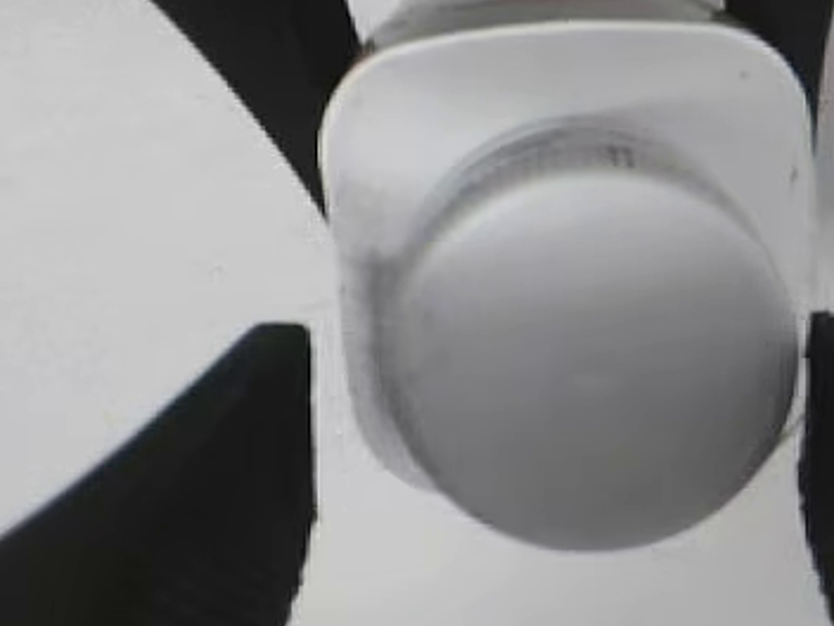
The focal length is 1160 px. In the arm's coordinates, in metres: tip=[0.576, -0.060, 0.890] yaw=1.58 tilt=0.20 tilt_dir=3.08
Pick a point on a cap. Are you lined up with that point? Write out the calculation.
Cap: at (593, 373)
Where the gripper would land: (562, 407)
Gap right in the image ≈ 0.002 m
Gap up in the image ≈ 0.012 m
Image right, in the arm's axes = (cos(yaw), sin(yaw)) = (cos(1.58), sin(1.58)) = (-0.009, 1.000)
Image up, in the arm's axes = (-sin(yaw), cos(yaw)) = (-1.000, -0.009)
Move = gap right × image right + gap up × image up = 0.002 × (-0.009, 1.000) + 0.012 × (-1.000, -0.009) = (-0.012, 0.002) m
Target = tip + move = (0.576, -0.060) + (-0.012, 0.002) = (0.564, -0.058) m
Length of the move = √((-0.012)² + 0.002²) = 0.012 m
Lined up (within 0.02 m)? 0.012 < 0.02, so yes
